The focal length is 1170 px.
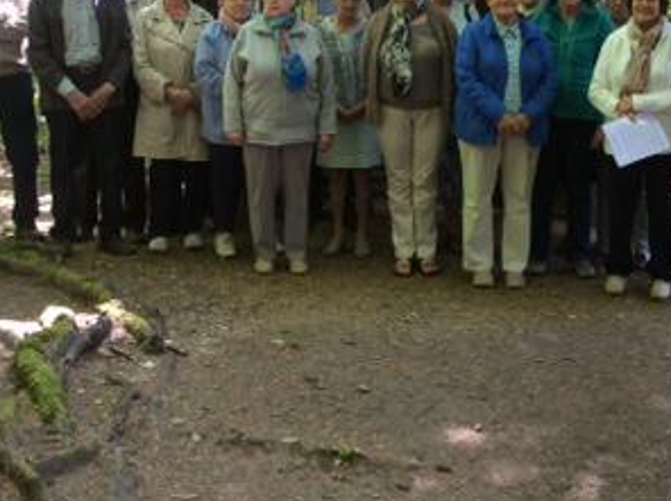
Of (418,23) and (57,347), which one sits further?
(418,23)

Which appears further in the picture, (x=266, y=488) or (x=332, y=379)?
(x=332, y=379)

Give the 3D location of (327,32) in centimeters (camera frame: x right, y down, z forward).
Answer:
(-5, -134, 713)

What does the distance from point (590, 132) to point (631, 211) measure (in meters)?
0.56

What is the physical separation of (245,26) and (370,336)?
6.80 feet

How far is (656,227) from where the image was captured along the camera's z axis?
261 inches

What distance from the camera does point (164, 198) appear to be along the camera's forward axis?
24.8 feet

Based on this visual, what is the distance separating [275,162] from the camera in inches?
277

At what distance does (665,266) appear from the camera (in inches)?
263

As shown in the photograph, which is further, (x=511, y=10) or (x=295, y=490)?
(x=511, y=10)

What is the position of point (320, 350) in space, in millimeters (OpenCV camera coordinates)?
(-67, 484, 5786)

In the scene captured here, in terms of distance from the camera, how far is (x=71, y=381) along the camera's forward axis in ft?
17.3

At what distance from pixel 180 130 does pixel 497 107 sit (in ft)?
6.69

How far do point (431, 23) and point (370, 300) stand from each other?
5.41 ft

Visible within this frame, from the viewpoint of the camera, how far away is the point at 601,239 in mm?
7406

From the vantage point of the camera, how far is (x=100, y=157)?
7.37m

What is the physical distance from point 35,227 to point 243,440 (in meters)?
3.72

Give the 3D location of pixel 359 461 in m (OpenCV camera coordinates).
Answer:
(0.10, 0.80, 4.52)

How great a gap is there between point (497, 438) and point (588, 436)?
14.8 inches

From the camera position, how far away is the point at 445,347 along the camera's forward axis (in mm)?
5824

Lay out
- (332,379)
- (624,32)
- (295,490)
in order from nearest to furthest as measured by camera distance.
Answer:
(295,490), (332,379), (624,32)

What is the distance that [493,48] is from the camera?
6.50 meters

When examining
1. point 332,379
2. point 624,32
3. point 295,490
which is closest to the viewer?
point 295,490
